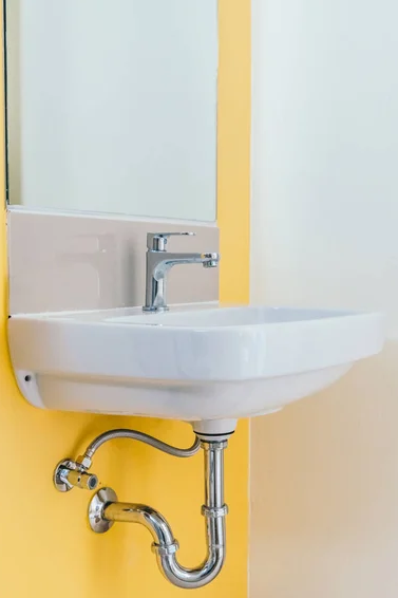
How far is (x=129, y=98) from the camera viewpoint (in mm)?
1248

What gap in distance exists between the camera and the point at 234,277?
1522mm

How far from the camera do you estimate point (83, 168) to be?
1128mm

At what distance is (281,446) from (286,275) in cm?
36

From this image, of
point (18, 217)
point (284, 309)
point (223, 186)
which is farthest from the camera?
point (223, 186)

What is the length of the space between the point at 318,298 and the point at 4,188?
75 cm

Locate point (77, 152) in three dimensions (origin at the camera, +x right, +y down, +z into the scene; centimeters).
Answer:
(-18, -22, 112)

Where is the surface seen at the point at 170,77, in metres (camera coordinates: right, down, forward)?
(-0.05, -0.41, 1.36)

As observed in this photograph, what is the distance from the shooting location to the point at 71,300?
1.05 meters

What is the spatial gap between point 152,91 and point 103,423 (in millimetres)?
588

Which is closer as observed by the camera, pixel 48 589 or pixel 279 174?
pixel 48 589

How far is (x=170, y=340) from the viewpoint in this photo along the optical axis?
0.84 m

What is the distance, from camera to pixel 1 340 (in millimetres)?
938

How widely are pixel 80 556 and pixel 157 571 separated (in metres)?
0.24

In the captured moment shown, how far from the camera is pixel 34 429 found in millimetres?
989

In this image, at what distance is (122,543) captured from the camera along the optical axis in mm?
1180

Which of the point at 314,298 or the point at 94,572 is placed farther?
the point at 314,298

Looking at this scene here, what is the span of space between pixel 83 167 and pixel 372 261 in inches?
24.0

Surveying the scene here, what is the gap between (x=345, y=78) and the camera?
1.46 meters

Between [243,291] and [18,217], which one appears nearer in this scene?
[18,217]

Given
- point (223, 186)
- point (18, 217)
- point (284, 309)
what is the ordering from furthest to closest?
1. point (223, 186)
2. point (284, 309)
3. point (18, 217)

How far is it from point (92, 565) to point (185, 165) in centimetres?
72

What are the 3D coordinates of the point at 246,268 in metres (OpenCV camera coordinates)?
(0.10, -0.06, 1.57)
